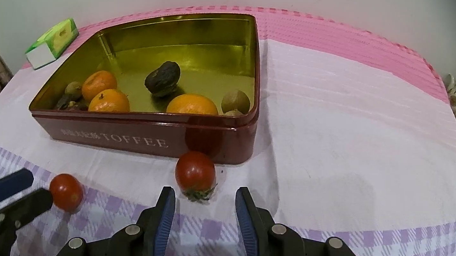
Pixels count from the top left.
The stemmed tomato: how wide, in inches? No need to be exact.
1
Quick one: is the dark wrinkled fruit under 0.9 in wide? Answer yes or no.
No.
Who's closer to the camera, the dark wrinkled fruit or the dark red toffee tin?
dark red toffee tin
